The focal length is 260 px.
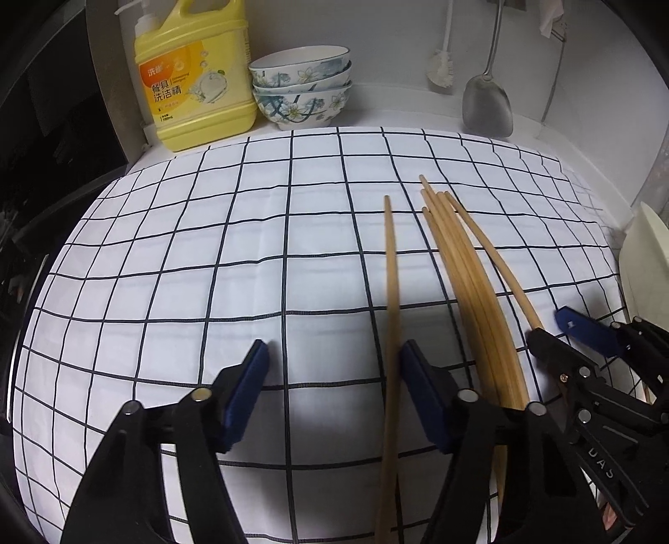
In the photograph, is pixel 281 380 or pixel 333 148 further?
pixel 333 148

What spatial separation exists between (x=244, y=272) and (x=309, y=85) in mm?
199

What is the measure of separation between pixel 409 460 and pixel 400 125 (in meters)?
0.355

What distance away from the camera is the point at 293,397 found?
110 millimetres

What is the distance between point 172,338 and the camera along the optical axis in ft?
0.411

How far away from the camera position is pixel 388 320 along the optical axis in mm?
133

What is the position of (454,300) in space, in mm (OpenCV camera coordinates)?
(71, 12, 140)

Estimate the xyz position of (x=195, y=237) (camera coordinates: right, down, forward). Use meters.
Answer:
(-0.103, -0.032, 0.169)

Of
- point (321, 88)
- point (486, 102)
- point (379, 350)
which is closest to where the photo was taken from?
point (379, 350)

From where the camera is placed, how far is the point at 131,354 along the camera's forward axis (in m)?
0.117

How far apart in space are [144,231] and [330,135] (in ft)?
0.656

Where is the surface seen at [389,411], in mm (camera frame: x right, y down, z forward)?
(26, 61, 106)

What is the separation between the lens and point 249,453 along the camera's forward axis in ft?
0.304

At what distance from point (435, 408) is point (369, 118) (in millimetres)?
351

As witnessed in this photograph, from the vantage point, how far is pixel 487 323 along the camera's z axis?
12.7cm

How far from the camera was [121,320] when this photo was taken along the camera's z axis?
0.129 meters

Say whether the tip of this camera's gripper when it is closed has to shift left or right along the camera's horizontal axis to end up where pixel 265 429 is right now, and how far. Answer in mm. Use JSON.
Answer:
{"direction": "left", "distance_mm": 31}

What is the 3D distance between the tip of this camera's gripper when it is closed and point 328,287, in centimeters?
3.4

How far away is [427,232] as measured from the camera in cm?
17.1

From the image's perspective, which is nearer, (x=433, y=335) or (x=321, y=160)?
(x=433, y=335)

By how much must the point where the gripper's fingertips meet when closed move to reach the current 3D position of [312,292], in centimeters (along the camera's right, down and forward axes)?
(-1.2, -2.8, 1.2)

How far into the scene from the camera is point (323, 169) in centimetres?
21.0

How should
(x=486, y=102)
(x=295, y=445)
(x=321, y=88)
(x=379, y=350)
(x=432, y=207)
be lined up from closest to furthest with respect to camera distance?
(x=295, y=445) < (x=379, y=350) < (x=432, y=207) < (x=321, y=88) < (x=486, y=102)

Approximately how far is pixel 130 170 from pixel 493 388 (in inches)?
18.21

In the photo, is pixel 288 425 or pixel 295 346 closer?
pixel 288 425

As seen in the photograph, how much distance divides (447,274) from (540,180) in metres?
0.235

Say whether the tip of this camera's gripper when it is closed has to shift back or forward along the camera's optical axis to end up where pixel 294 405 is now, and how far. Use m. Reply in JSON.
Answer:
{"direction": "back", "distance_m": 0.023}
